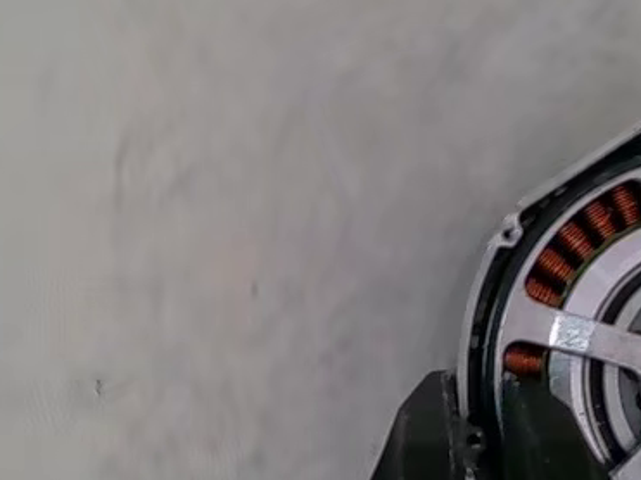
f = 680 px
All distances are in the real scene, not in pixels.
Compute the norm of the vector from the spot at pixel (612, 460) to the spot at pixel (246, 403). approximately 2.9 in
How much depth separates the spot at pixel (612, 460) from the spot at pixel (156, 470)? approximately 1.4 in
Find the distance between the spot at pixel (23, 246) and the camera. approximately 5.8 in
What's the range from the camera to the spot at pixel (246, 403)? approximately 5.6 in
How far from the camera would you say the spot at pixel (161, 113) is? approximately 6.1 in
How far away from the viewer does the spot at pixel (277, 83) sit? approximately 6.2 in
